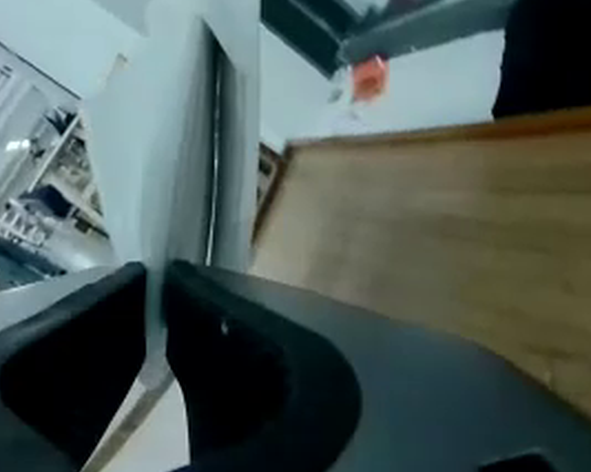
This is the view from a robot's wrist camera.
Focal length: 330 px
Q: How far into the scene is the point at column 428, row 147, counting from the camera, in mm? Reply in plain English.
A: The point at column 428, row 147 appears at a camera distance of 329 mm.
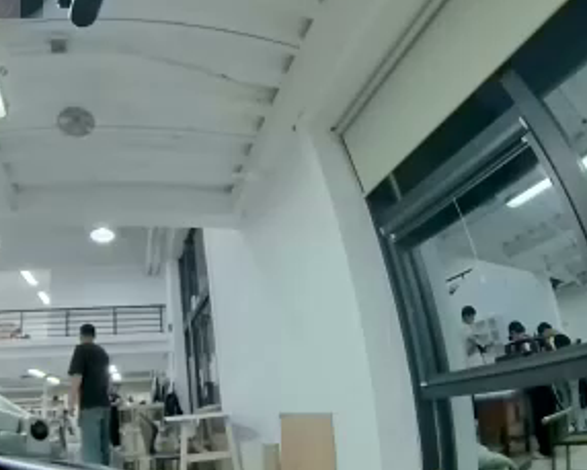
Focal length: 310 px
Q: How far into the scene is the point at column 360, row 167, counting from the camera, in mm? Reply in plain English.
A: The point at column 360, row 167 appears at a camera distance of 1872 mm.
